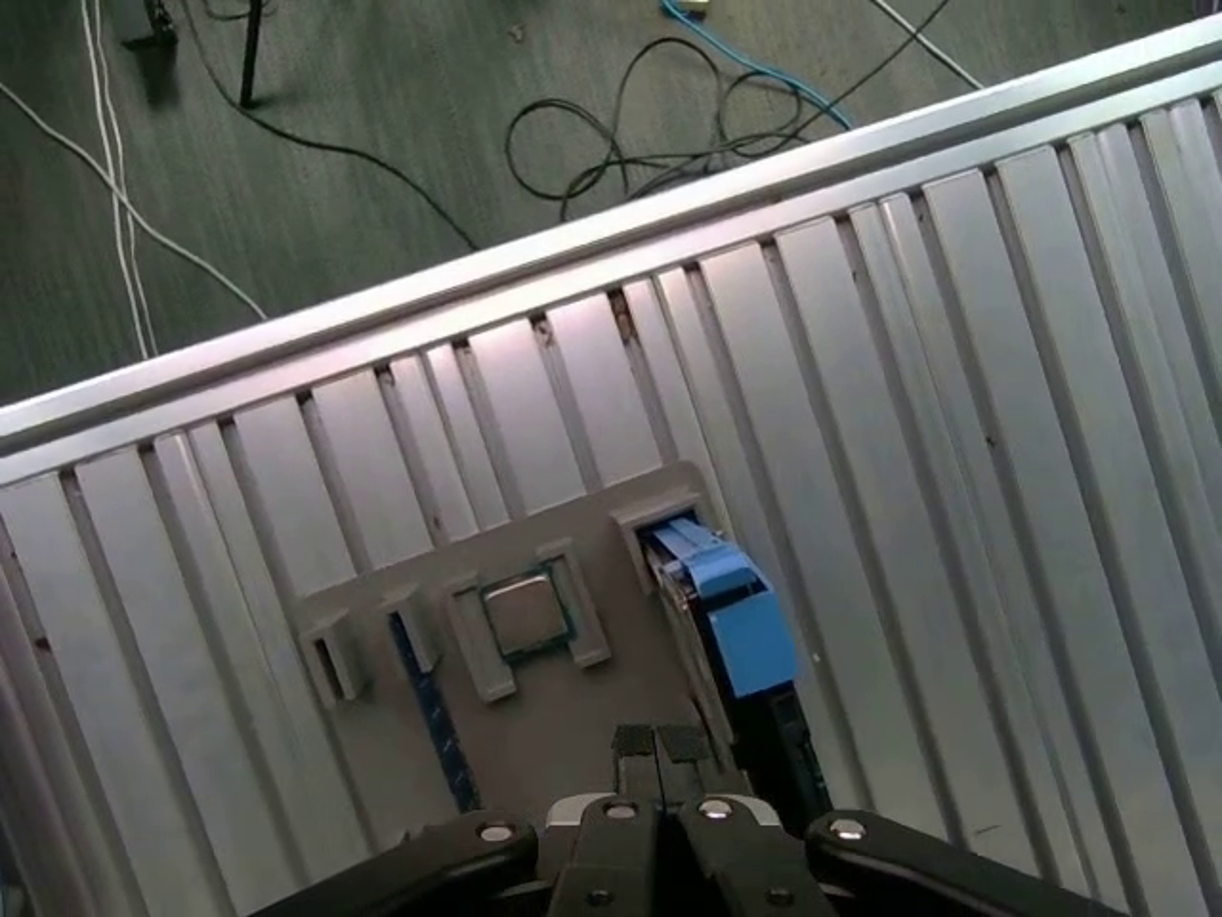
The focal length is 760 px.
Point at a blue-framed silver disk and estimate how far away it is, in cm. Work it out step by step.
Position in the image: (526, 614)
Opposite edges: (513, 580), (541, 651)
Span in pixels = √((541 − 513)² + (651 − 580)²) = 76 px
Physical span ≈ 3.6 cm
Depth = focal length × physical span ÷ span in pixels = 760 × 3.6 ÷ 76 = 36.0 cm
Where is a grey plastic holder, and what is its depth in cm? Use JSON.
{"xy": [571, 713], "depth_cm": 36.8}
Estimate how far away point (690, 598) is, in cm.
22.2
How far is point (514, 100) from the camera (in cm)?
118.9
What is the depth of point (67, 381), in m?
1.181
